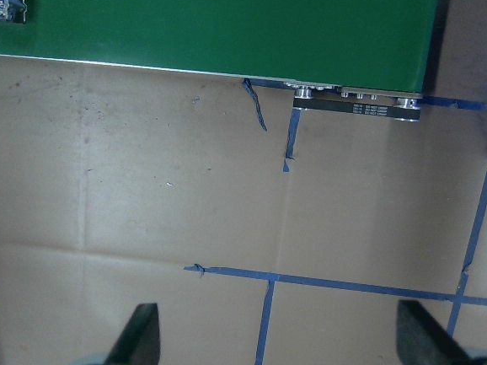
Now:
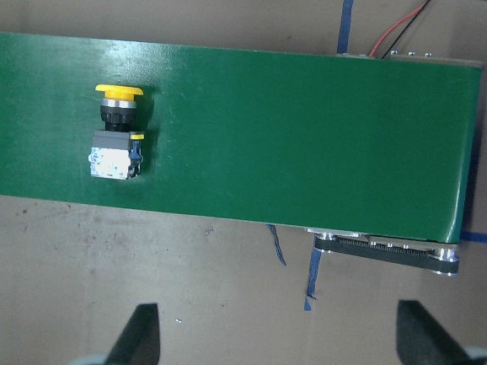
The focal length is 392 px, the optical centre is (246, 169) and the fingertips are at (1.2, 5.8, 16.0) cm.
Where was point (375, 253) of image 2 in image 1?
[347, 106]
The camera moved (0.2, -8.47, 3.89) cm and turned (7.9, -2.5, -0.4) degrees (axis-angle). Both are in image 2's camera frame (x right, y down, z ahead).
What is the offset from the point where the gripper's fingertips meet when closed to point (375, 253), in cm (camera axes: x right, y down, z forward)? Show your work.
In image 1: (347, 106)
Lens distortion: small
Without the rotation = (347, 106) rotated by (-7.9, 2.5, 0.4) degrees = (364, 161)
Disparity in y = 161 - 253 = -92 px
Pixels from centre = 161 - 169 = -8 px
Depth = (focal length · move down - pixels from centre · move ahead) / disparity = (392 · (-8.47) - (-8) · 3.89) / (-92) = (-3320.24 - (-31.12)) / (-92) = -3289.12 / (-92) = 35.8 cm
Right of the camera = (x - centre x) · depth / focal length = (375 - 246) · 35.8 / 392 = 11.8 cm
Down from the camera = (y - centre y) · depth / focal length = (253 - 169) · 35.8 / 392 = 7.7 cm
Offset = (right, down, depth) - fingertips = (11.8, 7.7, 35.8) - (1.2, 5.8, 16.0) = (10.6, 1.9, 19.8) cm
Between the fingers? no
